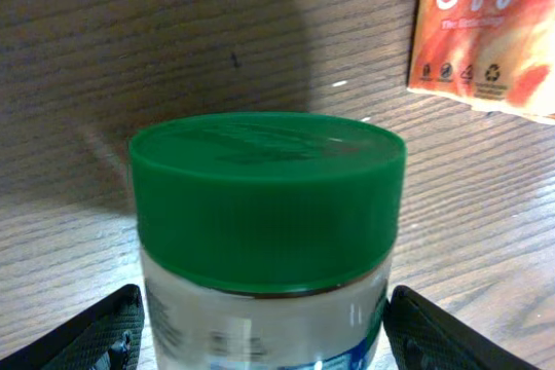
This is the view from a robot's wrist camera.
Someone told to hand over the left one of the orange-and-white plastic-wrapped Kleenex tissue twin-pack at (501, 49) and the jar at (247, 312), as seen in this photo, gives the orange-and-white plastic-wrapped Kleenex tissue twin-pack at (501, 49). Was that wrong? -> yes
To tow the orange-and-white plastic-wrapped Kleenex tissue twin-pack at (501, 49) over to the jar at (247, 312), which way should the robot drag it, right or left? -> left
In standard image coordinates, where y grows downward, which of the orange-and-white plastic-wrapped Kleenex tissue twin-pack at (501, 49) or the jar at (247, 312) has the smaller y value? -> the orange-and-white plastic-wrapped Kleenex tissue twin-pack
